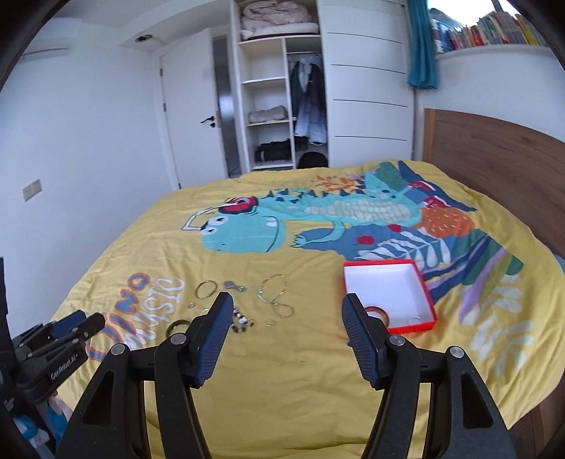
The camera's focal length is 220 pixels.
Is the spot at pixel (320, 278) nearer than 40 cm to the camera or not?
No.
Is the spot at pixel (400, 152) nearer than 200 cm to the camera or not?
Yes.
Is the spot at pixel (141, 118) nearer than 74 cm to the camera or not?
No.
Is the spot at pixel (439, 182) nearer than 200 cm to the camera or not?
Yes.
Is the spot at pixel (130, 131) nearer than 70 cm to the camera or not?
No.
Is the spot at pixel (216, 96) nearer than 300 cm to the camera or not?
Yes.
